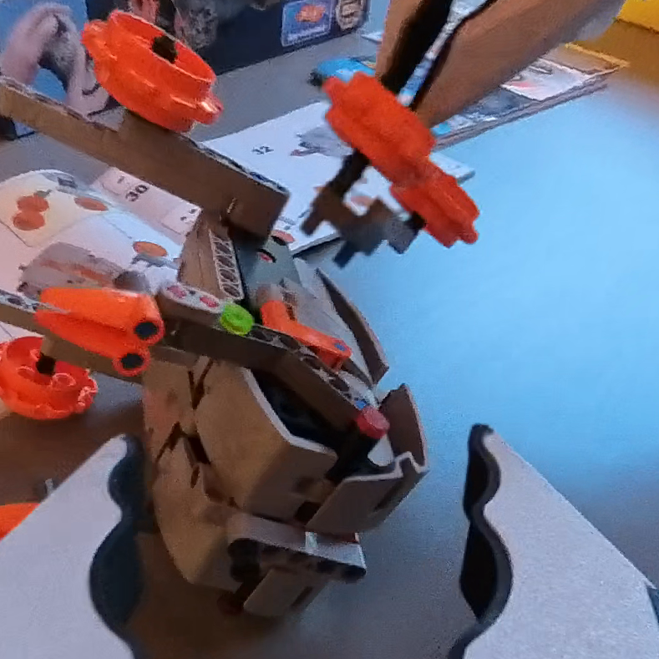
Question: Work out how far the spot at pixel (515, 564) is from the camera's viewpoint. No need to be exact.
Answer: 9 cm

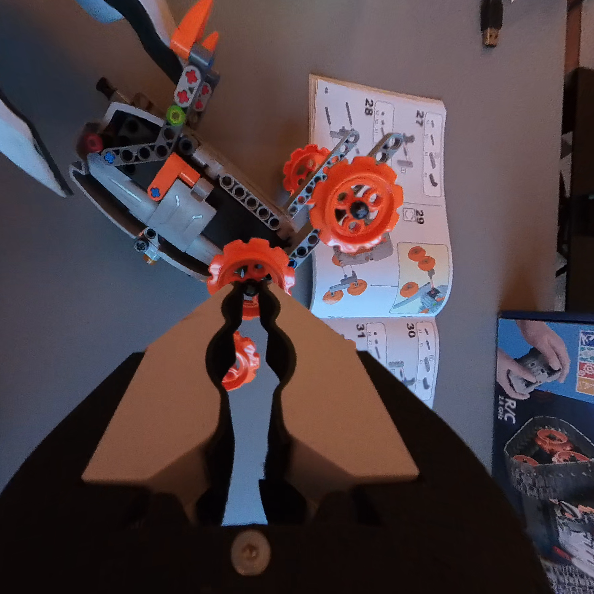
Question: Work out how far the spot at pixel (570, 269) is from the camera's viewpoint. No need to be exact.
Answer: 39 cm

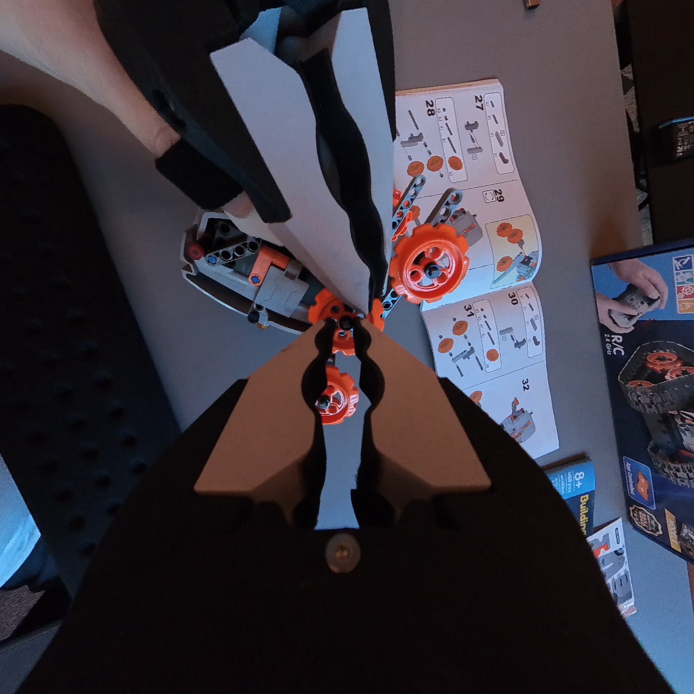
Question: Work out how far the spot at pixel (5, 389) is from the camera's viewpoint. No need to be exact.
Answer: 19 cm

